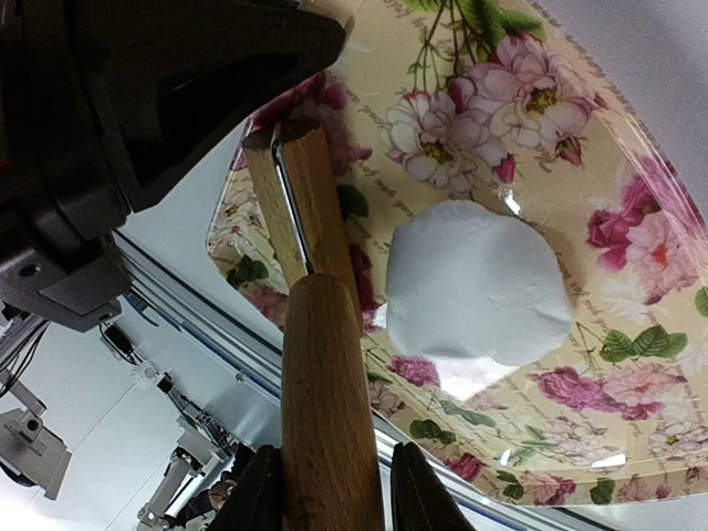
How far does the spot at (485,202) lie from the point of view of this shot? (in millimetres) approximately 109mm
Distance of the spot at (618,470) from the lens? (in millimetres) approximately 167mm
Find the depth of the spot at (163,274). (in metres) approximately 0.318m
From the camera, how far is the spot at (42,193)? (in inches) approximately 1.8in
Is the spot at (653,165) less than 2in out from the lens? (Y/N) N
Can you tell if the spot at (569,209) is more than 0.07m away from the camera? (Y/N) Y
